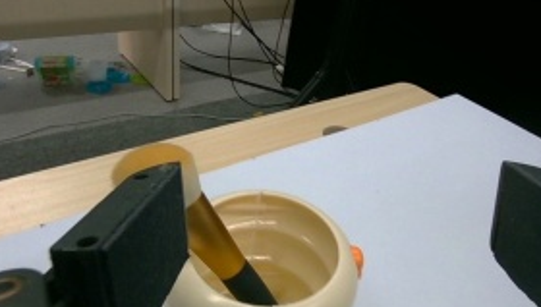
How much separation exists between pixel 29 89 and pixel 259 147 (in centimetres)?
166.8

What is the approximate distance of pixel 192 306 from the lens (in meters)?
0.195

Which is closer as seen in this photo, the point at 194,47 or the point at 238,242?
the point at 238,242

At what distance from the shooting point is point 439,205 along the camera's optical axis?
0.424 meters

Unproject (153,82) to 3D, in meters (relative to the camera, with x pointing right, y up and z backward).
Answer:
(-0.518, 0.321, -1.938)

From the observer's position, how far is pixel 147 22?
1639 millimetres

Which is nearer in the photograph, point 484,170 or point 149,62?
point 484,170

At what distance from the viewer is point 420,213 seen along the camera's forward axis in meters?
0.410

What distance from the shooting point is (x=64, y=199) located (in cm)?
40.0

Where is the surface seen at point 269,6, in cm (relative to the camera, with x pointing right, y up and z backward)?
(0.0, 65.8, -189.0)

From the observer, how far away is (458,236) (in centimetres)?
38.8

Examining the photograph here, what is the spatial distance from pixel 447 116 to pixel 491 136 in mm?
67

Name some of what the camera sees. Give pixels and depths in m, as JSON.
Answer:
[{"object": "brush", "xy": [217, 248], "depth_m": 0.218}]

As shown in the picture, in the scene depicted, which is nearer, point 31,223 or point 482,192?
point 31,223

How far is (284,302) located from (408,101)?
0.473 m

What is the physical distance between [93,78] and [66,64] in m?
0.126

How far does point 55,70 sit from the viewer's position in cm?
183.9

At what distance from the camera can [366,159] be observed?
0.480 m
